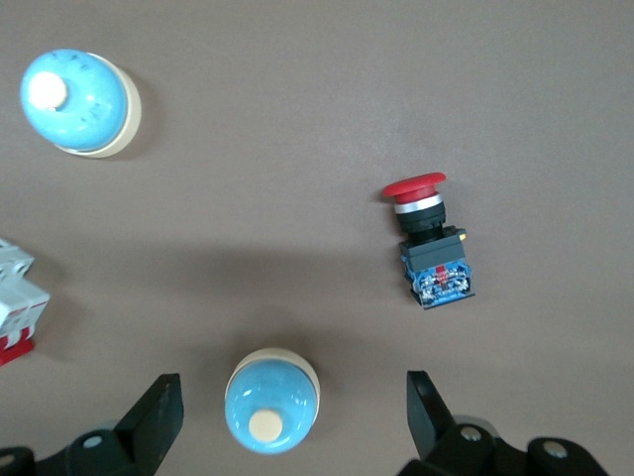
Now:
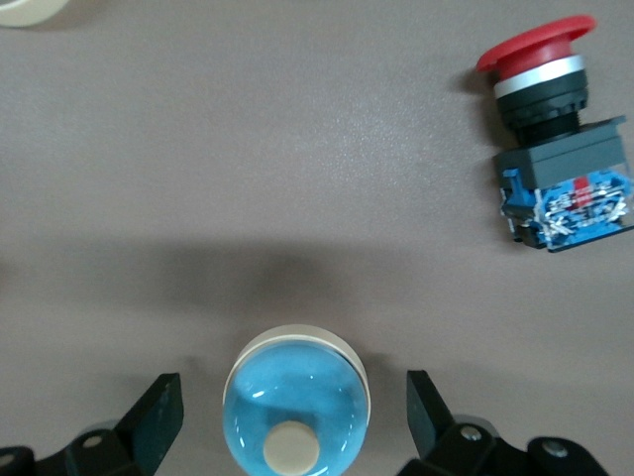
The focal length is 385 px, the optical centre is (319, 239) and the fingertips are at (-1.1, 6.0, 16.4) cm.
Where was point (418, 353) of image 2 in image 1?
[352, 367]
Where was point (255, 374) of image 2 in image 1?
[246, 380]
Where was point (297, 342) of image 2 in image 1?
[272, 360]
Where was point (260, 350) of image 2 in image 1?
[249, 365]
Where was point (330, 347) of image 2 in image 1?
[293, 364]
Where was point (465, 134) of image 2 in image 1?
[380, 228]
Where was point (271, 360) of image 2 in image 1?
[256, 372]
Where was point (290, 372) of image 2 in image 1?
[267, 379]
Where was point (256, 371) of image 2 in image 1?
[246, 378]
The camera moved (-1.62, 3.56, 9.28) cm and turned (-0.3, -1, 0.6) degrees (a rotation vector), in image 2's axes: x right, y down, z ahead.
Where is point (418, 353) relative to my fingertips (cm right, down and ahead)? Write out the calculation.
Match in image 1: (352, 367)
Lens distortion: small
Without the rotation = (352, 367) rotated by (0.3, 1, -0.6) degrees = (360, 365)
Disparity in x = 360 - 418 = -58 px
Pixels from centre = 360 - 319 = 41 px
Depth = (focal length * move right - pixels from centre * move ahead) / disparity = (385 * (-1.62) - 41 * 9.28) / (-58) = (-623.7 - 380.48) / (-58) = -1004.18 / (-58) = 17.3 cm
Right of the camera = (x - centre x) * depth / focal length = (418 - 319) * 17.3 / 385 = 4.4 cm
Down from the camera = (y - centre y) * depth / focal length = (353 - 239) * 17.3 / 385 = 5.1 cm
Offset = (right, down, depth) - fingertips = (4.4, 5.1, 17.3) - (-1.1, 6.0, 16.4) = (5.5, -0.9, 0.9) cm
Would the fingertips close on that exact spot? no
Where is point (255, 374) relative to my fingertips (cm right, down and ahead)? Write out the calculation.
Match in image 1: (246, 380)
Lens distortion: small
Without the rotation = (246, 380) rotated by (0.3, 1, -0.6) degrees = (255, 378)
Disparity in y = 378 - 374 = 4 px, too small to triangulate
Estimated depth ~ 14.4 cm
Right of the camera = (x - centre x) * depth / focal length = (255 - 319) * 14.4 / 385 = -2.4 cm
Down from the camera = (y - centre y) * depth / focal length = (374 - 239) * 14.4 / 385 = 5.0 cm
Offset = (right, down, depth) - fingertips = (-2.4, 5.0, 14.4) - (-1.1, 6.0, 16.4) = (-1.3, -1.0, -2.0) cm
Would the fingertips close on that exact spot? maybe
